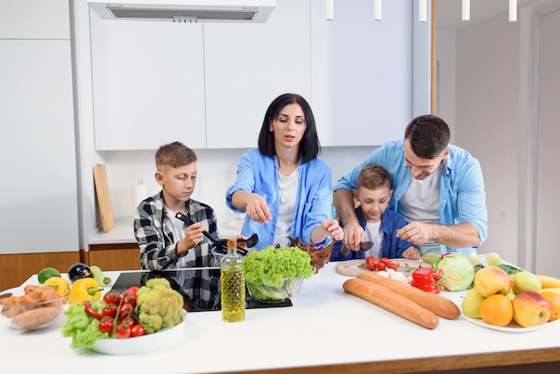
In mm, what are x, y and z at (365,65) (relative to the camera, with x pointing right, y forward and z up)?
(569, 3817, 806)

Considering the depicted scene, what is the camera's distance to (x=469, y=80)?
257 inches

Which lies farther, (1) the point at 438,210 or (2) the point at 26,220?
(2) the point at 26,220

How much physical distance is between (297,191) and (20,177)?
66.1 inches

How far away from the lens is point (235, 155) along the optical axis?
4060 millimetres

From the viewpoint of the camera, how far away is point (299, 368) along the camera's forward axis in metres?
1.37

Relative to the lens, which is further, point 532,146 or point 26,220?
point 532,146

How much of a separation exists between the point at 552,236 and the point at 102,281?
4.27 m

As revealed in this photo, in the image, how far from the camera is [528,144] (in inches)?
209

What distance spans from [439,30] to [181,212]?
17.6 feet

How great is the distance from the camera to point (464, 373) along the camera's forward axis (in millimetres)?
1681

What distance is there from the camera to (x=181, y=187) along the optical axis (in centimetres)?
235

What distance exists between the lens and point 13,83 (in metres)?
3.19

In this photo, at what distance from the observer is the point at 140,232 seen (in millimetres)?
2282

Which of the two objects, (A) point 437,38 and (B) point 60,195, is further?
(A) point 437,38

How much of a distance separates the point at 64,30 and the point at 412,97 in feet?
7.27

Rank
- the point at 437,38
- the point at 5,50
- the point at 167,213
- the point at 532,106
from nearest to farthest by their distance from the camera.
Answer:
the point at 167,213, the point at 5,50, the point at 532,106, the point at 437,38

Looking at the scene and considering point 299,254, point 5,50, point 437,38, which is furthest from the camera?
point 437,38

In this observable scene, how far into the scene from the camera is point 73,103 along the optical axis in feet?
10.8

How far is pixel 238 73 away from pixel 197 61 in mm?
272

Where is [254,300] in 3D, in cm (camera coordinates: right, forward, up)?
(-8, 185, -36)

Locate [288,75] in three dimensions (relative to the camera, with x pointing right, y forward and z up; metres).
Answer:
(0.06, 3.73, 0.72)

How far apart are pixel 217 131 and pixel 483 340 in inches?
98.4
